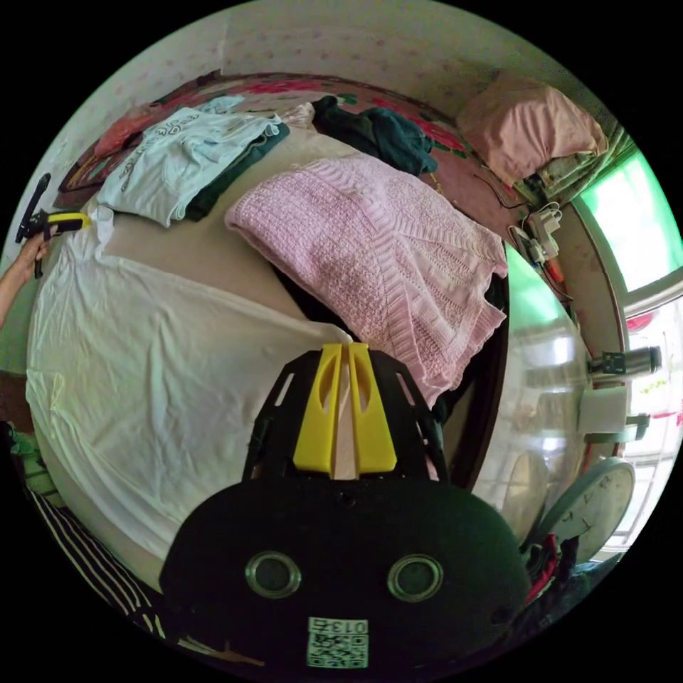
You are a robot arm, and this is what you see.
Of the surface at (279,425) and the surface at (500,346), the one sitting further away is the surface at (500,346).
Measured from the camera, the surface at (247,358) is 7.6 in away.
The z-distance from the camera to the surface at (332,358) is 4.1 in.
